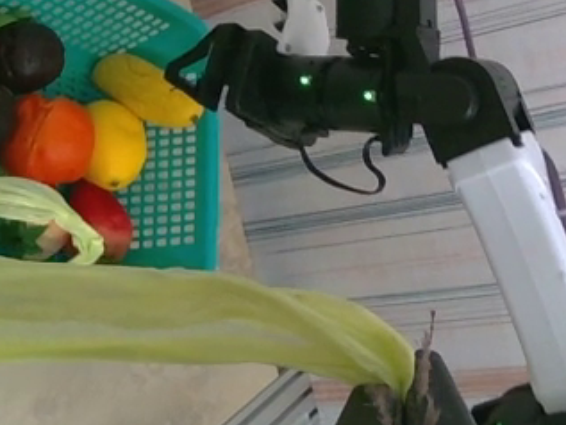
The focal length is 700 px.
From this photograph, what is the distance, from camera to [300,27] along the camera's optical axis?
1.792 feet

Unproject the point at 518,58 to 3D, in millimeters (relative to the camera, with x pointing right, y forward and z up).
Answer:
(257, 725, 168)

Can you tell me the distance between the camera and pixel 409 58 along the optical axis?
46.3 centimetres

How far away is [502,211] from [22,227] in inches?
14.05

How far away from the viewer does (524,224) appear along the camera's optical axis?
43.5 centimetres

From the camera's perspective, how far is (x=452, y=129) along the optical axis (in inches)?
17.41

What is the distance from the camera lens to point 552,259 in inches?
16.96

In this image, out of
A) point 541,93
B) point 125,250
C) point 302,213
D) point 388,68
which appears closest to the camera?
point 388,68

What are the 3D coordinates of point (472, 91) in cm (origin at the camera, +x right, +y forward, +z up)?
(12.0, 42.8, 7.6)

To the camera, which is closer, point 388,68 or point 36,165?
point 388,68

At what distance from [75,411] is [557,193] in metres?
0.45

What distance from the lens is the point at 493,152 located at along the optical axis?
43.4 centimetres

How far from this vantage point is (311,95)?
1.668ft

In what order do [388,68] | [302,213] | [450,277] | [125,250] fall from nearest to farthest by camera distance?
[388,68], [125,250], [450,277], [302,213]

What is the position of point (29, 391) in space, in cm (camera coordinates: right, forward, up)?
(-20.0, 61.1, -14.2)

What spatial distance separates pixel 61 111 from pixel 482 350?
1.774 feet

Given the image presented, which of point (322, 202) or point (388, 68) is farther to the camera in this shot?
point (322, 202)

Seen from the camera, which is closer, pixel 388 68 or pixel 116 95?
pixel 388 68

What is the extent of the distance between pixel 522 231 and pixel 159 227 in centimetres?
35.8

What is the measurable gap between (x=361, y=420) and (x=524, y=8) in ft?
2.37

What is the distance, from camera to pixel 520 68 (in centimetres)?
72.7

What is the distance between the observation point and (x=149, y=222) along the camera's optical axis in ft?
2.24

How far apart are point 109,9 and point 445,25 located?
36.0cm
